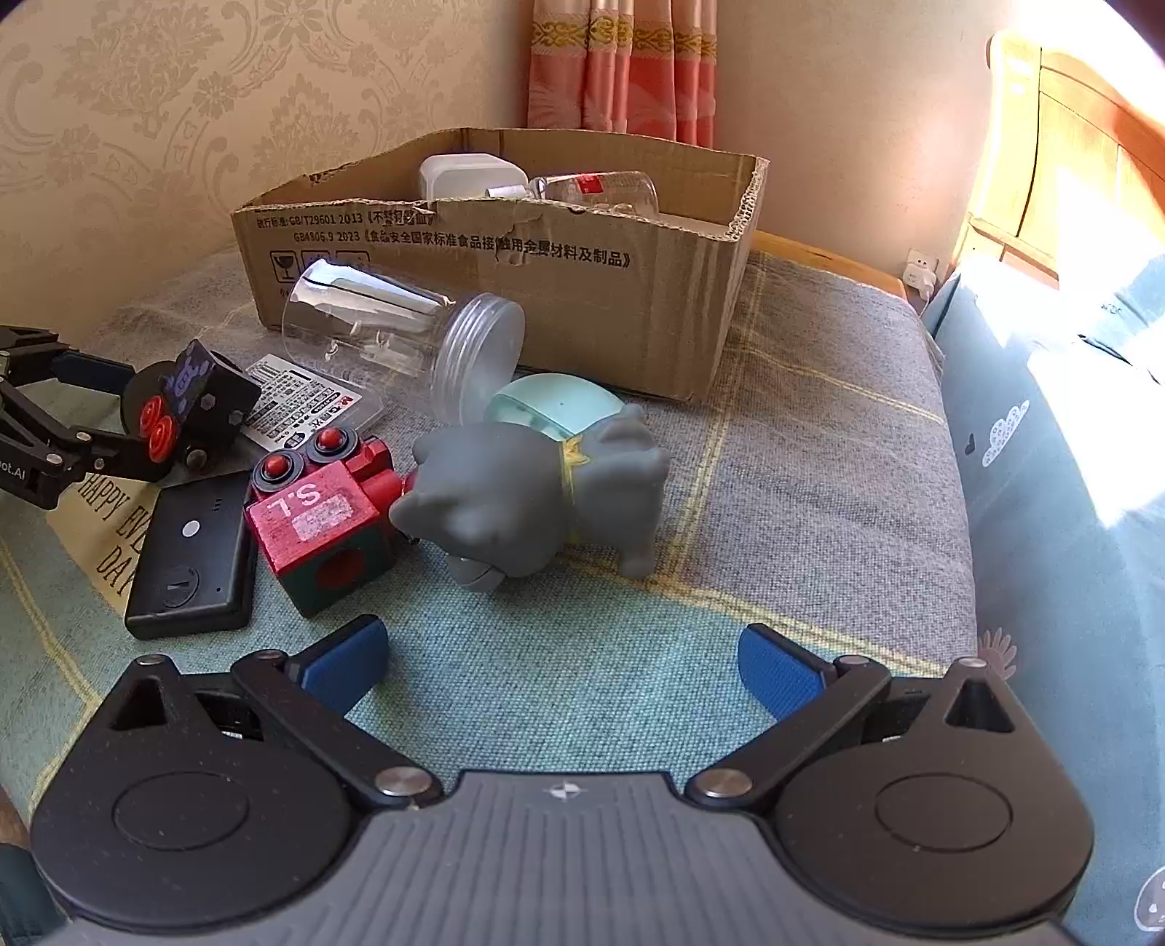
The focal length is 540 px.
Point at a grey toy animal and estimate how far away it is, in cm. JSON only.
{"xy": [499, 494], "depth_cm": 13.7}
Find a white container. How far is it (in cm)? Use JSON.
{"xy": [446, 175], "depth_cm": 29.2}
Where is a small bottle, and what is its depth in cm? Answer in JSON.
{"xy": [625, 192], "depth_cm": 26.2}
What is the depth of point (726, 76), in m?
0.967
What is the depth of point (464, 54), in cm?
56.2
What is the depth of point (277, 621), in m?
0.152
